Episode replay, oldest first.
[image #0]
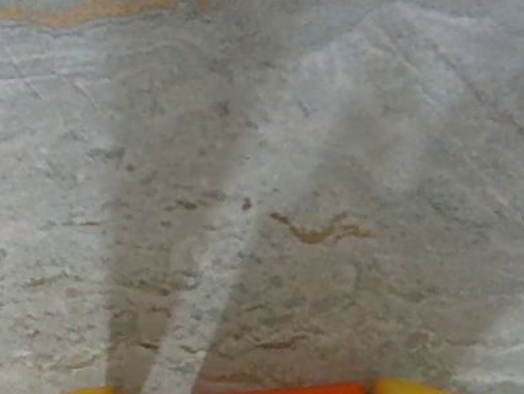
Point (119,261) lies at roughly 8.4 centimeters from the camera.
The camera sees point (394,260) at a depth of 8.6 centimeters.
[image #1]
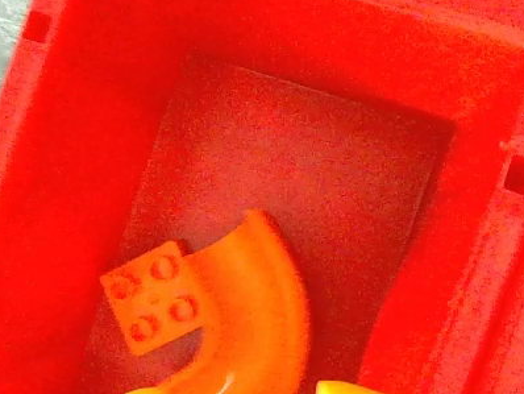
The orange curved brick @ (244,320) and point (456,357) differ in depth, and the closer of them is point (456,357).
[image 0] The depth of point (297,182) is 8.2 centimeters.
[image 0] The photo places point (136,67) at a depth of 7.7 centimeters.
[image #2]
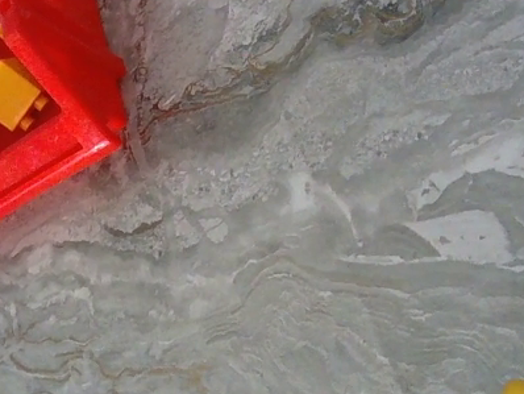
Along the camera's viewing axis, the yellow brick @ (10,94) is 29.7 centimeters out.
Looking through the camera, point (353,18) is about 23.0 centimeters away.
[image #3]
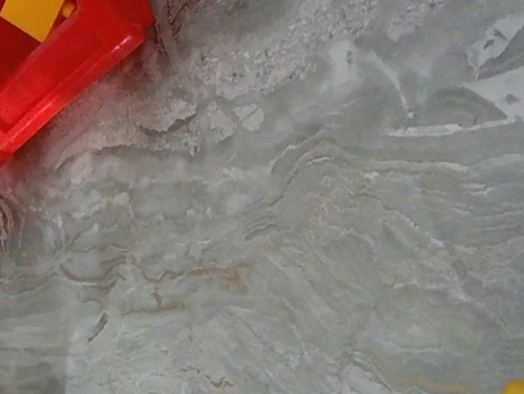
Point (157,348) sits 25.3 centimeters from the camera.
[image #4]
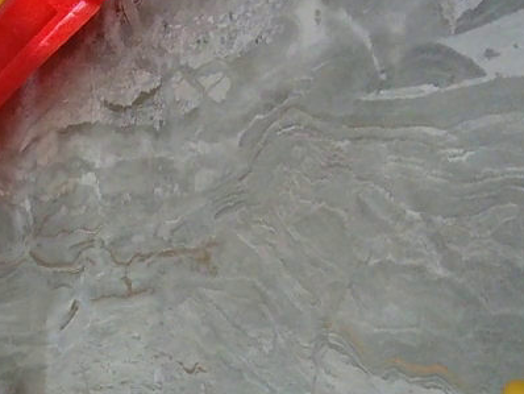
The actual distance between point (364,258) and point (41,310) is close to 19.9 centimeters.
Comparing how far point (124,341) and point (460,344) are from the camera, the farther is point (124,341).
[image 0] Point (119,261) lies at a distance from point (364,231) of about 4.1 centimeters.
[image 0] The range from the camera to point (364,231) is 8.5 centimeters.
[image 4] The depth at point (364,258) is 17.3 centimeters.
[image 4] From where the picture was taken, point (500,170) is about 14.9 centimeters away.
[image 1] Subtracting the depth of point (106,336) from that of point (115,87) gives -3.6 centimeters.
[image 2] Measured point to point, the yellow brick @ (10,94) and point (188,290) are 16.3 centimeters apart.
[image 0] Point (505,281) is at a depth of 8.8 centimeters.
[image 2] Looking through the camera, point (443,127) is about 20.4 centimeters away.
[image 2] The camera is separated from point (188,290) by 24.6 centimeters.
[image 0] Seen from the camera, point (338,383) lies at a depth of 9.2 centimeters.
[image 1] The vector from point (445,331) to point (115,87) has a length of 11.0 centimeters.
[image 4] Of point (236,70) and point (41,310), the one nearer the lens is point (236,70).
